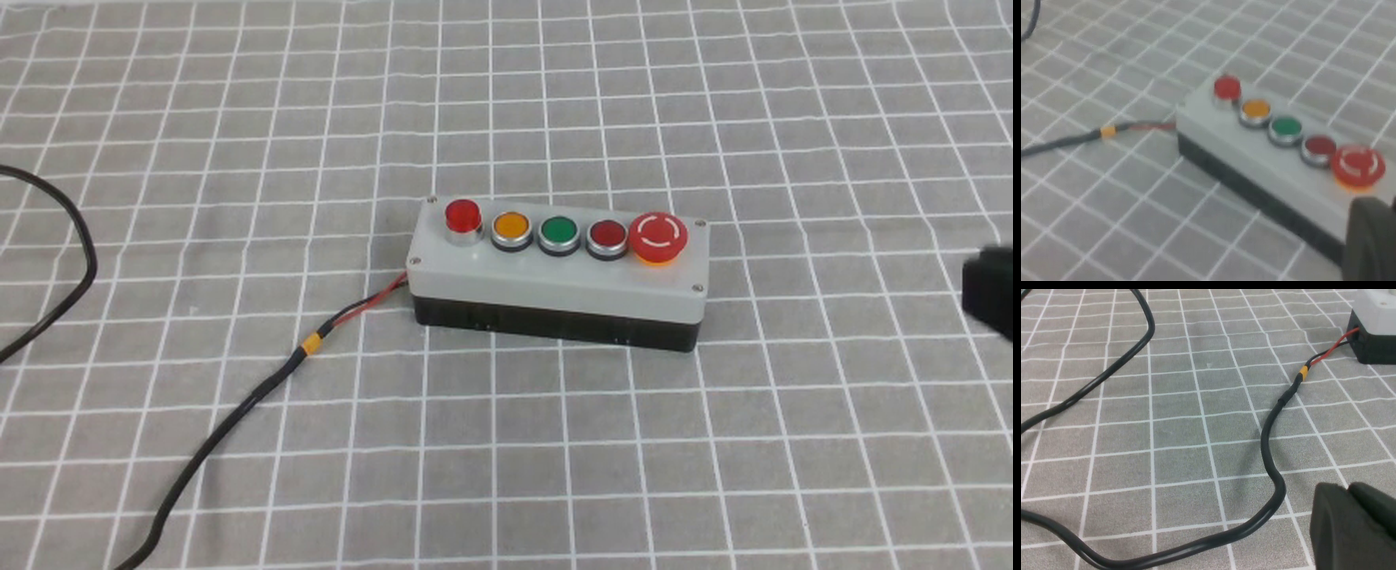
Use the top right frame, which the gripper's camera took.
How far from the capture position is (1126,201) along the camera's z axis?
508mm

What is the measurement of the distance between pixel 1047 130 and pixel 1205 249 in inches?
8.76

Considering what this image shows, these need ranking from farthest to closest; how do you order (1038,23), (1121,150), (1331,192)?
(1038,23) > (1121,150) > (1331,192)

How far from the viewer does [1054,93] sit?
0.619 meters

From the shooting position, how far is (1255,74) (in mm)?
631

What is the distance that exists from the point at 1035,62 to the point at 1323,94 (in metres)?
0.339

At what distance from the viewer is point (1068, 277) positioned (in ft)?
1.493

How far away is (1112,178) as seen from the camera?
52.7 cm

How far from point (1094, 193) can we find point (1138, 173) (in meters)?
0.046

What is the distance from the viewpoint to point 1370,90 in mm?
606

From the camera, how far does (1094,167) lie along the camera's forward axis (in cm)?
53.6

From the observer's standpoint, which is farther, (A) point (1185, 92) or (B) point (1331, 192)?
(A) point (1185, 92)

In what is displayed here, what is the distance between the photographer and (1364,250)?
0.097 metres

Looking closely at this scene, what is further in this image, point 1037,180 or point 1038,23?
point 1038,23

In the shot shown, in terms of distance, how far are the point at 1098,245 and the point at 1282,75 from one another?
28.4 cm

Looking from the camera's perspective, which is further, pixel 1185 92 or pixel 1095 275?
pixel 1185 92

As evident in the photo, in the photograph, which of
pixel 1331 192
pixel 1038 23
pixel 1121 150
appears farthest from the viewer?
pixel 1038 23

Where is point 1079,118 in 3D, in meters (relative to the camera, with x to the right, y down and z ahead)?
(-0.138, -0.024, 0.588)

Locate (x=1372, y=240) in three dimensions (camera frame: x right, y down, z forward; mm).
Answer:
(25, 15, 88)

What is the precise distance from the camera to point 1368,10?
71.3 centimetres

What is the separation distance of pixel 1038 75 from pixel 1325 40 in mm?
341

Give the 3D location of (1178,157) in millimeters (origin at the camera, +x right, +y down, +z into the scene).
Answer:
(-30, 17, 542)

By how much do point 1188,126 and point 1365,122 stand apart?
188 mm
